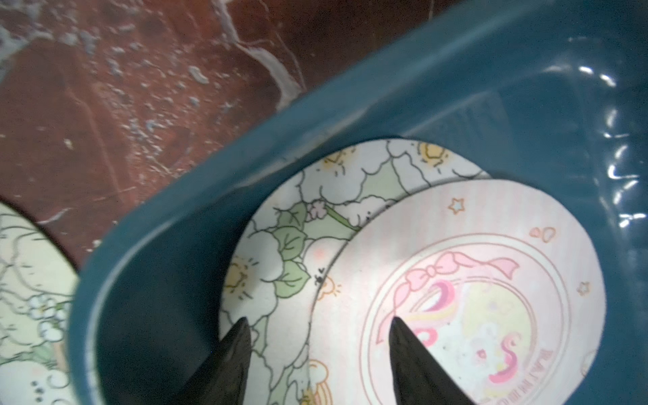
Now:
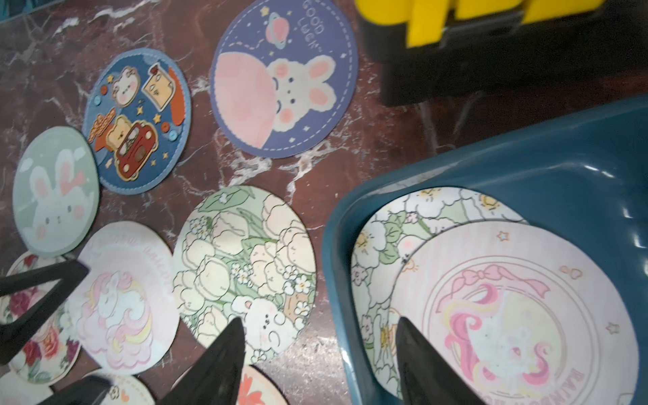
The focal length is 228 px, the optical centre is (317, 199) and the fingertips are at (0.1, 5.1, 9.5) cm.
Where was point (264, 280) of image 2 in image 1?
[2, 333]
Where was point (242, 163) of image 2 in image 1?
out of view
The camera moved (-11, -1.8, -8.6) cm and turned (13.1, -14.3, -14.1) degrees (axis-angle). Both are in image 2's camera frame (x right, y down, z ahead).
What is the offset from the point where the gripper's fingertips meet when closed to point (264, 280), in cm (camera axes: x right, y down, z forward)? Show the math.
Match in image 1: (2, 333)
Lens distortion: small
Corrected for the turn = (2, 333) rotated by (-13.1, 14.3, 14.1) degrees = (82, 297)
Disparity in x = 82 - 264 = -182 px
Pixels from centre = 82 - 317 = -235 px
Depth = (focal length × move right - pixels from centre × move ahead) / disparity = (228 × (-11) - (-235) × (-8.6)) / (-182) = (-2508 - 2021) / (-182) = -4529 / (-182) = 24.9 cm
Right of the camera ≈ -5.8 cm
Down from the camera ≈ 8.3 cm
Offset = (right, down, depth) - fingertips = (-5.8, 8.3, 24.9) - (0.1, 5.1, 9.5) = (-5.9, 3.2, 15.4) cm
Between the fingers? no
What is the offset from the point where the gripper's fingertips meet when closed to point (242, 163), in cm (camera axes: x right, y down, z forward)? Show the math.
Match in image 1: out of view, so can't triangulate
Depth by eye ≈ 26.5 cm
Right of the camera ≈ -8.8 cm
Down from the camera ≈ -3.9 cm
Offset = (right, down, depth) - fingertips = (-8.8, -3.9, 26.5) - (0.1, 5.1, 9.5) = (-8.9, -9.0, 17.0) cm
Between the fingers? no
